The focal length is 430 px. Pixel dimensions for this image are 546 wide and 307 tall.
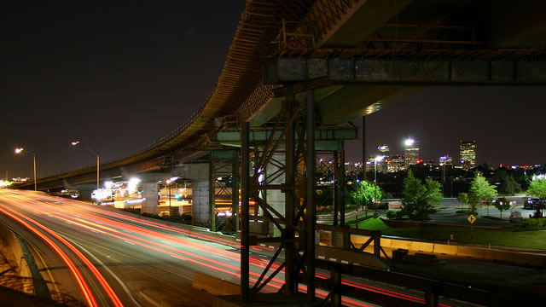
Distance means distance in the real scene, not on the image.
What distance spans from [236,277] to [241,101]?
13416 millimetres

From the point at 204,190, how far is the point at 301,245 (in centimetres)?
4977

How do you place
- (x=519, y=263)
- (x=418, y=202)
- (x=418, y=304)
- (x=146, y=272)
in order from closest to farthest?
(x=418, y=304), (x=146, y=272), (x=519, y=263), (x=418, y=202)

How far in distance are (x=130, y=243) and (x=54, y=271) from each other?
1067 cm

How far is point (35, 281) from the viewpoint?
733 inches

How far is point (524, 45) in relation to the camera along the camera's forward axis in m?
11.4

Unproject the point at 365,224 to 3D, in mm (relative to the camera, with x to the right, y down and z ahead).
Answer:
(11954, 9200, 55688)

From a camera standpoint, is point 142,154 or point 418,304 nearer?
point 418,304

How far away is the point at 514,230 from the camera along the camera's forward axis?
39188 mm

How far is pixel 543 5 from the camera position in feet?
32.3

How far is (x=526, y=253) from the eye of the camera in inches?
1128

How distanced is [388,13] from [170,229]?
3753 centimetres

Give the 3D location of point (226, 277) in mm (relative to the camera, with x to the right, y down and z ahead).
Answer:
(-2342, 6252, 21719)

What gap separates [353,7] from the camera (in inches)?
369

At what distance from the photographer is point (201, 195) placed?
5828cm

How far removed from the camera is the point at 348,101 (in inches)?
886

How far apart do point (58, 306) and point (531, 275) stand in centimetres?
2395

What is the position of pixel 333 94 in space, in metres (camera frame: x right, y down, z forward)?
(3.49, -3.40, 24.70)

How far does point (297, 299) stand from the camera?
955 cm

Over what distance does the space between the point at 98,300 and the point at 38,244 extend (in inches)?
707

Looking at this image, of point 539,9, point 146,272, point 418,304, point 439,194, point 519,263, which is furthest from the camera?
point 439,194

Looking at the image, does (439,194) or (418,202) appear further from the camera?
(439,194)
